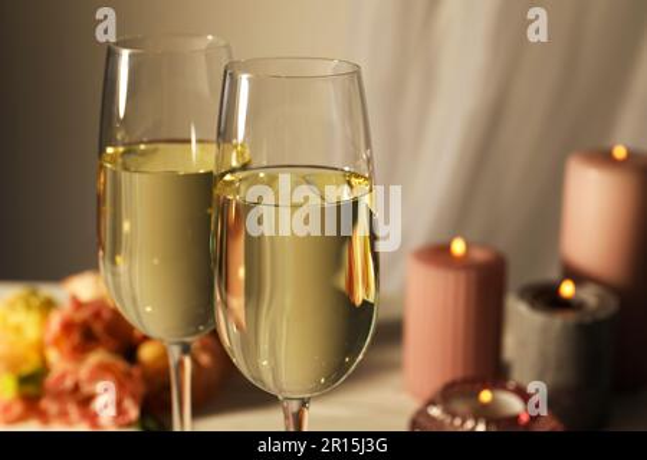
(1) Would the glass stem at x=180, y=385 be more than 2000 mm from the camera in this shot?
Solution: no
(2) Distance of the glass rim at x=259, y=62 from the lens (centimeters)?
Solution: 67.4 cm
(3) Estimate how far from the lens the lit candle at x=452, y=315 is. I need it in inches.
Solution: 36.4 in
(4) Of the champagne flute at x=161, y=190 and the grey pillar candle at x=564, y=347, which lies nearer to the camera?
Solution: the champagne flute
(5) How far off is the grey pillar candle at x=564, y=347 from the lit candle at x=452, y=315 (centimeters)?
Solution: 7.0 cm
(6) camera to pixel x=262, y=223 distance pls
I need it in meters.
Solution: 0.654 m
